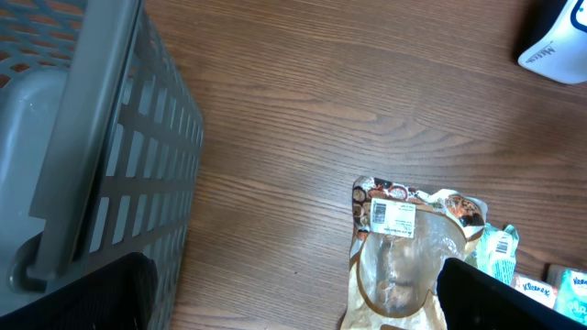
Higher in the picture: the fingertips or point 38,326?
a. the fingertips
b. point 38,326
a
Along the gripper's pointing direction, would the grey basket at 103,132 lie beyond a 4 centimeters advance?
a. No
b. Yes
a
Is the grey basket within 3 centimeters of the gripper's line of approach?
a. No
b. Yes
a
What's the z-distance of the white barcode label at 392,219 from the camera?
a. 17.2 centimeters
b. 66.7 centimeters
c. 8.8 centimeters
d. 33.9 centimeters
d
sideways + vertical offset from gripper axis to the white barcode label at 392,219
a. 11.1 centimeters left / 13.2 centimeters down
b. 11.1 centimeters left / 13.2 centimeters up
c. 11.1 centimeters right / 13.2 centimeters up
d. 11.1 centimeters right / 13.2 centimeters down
d
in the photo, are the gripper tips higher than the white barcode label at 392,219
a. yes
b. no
b
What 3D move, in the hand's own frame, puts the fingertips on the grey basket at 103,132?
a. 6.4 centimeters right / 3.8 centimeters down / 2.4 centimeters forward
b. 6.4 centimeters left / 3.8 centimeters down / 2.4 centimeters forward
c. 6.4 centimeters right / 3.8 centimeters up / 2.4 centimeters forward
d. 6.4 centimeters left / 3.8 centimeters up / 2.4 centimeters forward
d
